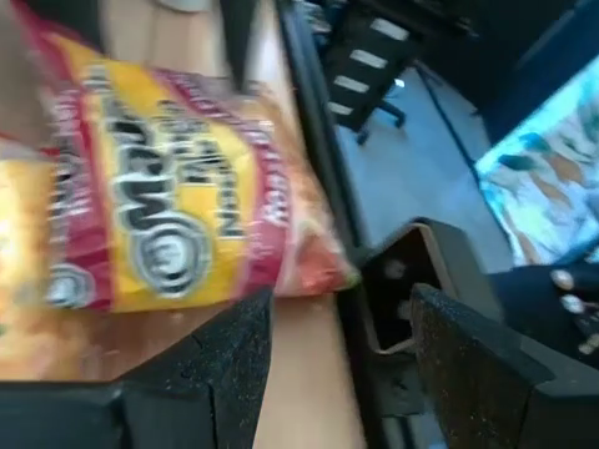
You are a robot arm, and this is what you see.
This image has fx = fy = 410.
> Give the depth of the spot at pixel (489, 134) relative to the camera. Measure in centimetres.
Somewhere near 261.7 cm.
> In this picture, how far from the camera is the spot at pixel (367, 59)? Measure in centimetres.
54.3 cm, roughly.
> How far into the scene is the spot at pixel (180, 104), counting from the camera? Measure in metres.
About 0.149 m.
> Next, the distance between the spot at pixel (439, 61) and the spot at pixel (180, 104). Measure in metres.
Approximately 2.980 m.
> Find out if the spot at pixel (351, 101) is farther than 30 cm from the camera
yes
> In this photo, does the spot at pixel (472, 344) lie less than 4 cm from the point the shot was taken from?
no
